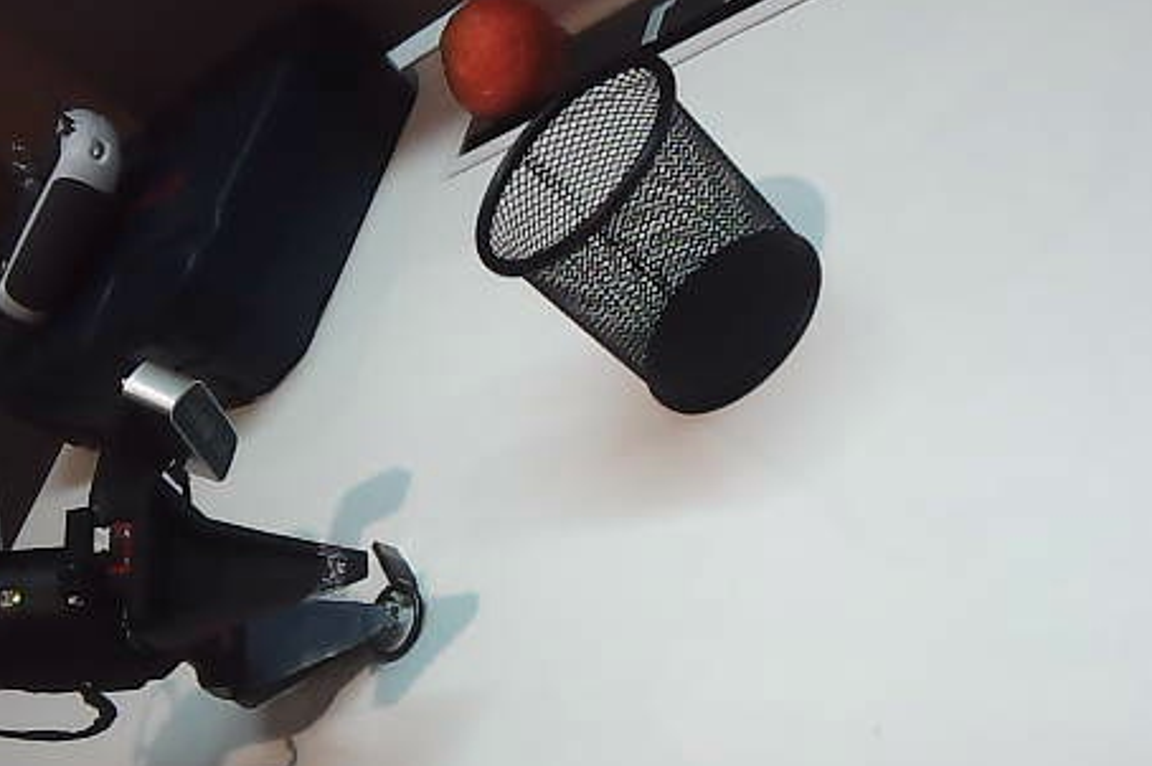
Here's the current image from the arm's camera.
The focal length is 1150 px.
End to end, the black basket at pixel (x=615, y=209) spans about thirteen centimetres.
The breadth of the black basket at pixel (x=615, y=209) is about eight centimetres.
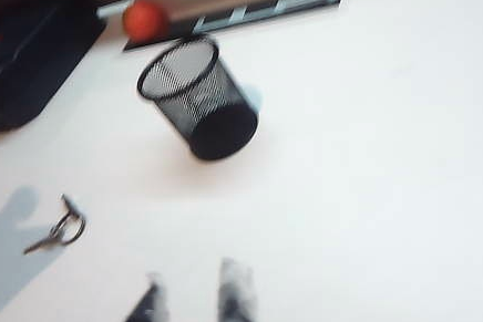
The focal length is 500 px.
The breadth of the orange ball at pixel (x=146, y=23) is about seven centimetres.
